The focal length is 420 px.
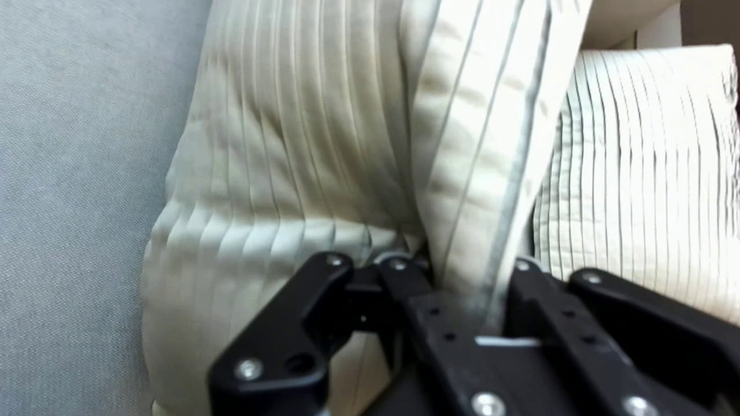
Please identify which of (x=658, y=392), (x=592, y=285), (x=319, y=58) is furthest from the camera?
(x=319, y=58)

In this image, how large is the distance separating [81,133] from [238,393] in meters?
0.280

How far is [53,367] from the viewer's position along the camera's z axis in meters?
0.249

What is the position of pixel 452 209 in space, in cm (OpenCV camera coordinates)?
(2.4, 0.1, 12.7)

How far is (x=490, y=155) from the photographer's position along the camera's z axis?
0.126 metres

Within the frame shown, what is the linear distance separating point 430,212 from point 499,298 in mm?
33

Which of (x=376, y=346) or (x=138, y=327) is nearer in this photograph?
(x=376, y=346)

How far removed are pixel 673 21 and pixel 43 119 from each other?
3.172ft

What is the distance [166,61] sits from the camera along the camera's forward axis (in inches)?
12.95

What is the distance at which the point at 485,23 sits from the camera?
12.7 cm

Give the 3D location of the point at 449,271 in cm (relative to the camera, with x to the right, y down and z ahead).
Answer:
(2.2, 1.9, 12.4)

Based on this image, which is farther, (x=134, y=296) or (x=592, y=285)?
(x=134, y=296)

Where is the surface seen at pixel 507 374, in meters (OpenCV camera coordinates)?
(0.024, 0.030, 0.075)

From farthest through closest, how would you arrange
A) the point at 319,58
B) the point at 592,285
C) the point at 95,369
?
1. the point at 95,369
2. the point at 319,58
3. the point at 592,285

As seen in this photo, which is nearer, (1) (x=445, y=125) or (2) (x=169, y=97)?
(1) (x=445, y=125)

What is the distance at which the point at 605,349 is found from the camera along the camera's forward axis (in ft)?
0.278

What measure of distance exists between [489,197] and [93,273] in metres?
0.265

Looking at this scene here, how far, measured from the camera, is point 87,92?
0.953 feet

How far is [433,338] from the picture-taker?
87 millimetres

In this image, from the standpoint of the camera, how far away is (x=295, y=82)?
0.162m

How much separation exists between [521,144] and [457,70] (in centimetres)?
2.9

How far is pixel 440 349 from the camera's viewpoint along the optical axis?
0.084m
